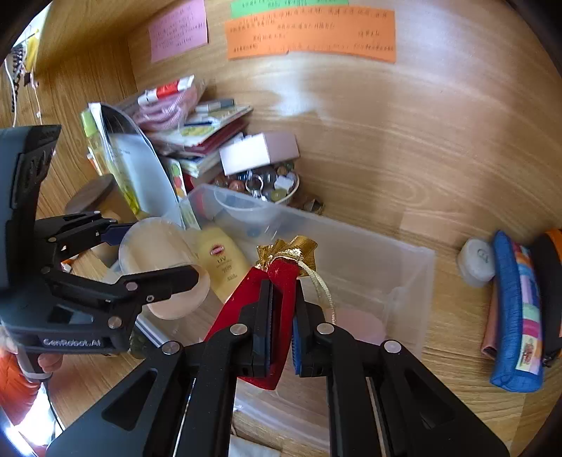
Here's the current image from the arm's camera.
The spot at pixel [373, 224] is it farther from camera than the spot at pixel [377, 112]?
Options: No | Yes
Yes
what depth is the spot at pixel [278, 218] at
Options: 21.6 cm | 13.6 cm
21.6 cm
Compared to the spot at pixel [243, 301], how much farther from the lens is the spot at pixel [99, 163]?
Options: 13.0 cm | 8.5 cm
13.0 cm
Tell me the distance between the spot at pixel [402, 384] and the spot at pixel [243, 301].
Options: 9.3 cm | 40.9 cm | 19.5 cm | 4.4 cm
9.3 cm
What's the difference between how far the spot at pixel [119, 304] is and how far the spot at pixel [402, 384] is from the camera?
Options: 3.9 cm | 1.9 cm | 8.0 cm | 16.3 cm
3.9 cm
